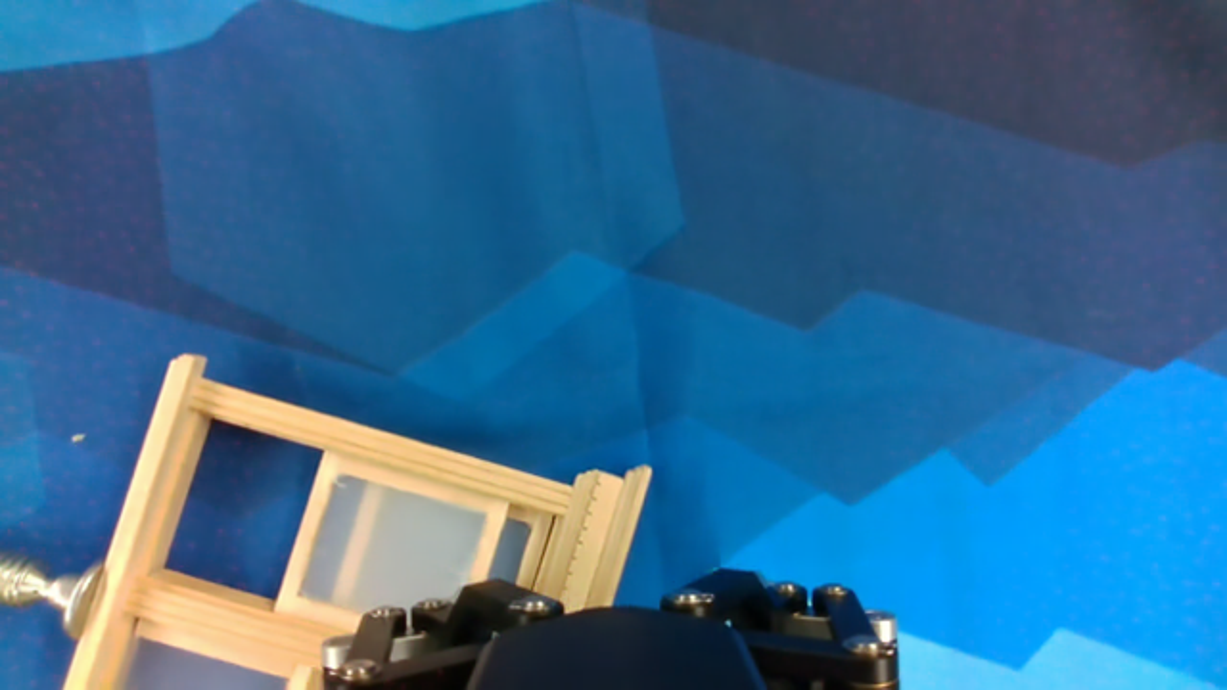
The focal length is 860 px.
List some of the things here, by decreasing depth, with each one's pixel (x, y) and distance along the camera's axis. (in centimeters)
wooden frame: [581, 531]; 26.4 cm
silver metal knob: [23, 583]; 26.1 cm

